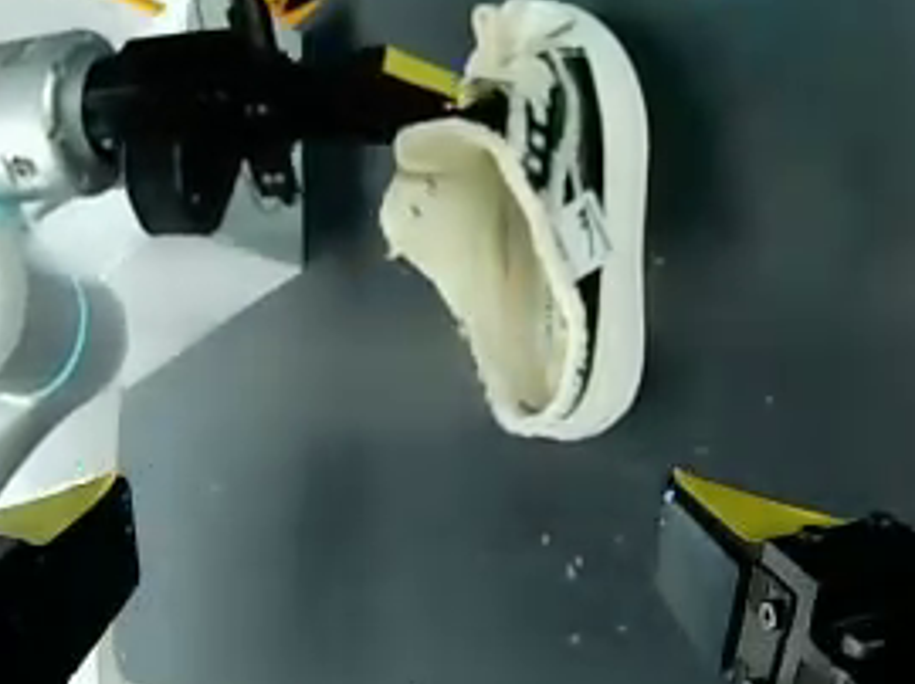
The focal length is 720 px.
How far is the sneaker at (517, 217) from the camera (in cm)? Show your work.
Actual size ~ 13.8 cm
Endpoints: (381, 215), (642, 220)
Apparent size = sqrt((642 - 381)**2 + (220 - 215)**2) = 261 px
Depth = focal length * actual size / apparent size = 720 * 13.8 / 261 = 38.1 cm
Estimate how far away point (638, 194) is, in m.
0.371
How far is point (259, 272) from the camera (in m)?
0.604
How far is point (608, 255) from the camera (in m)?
0.346
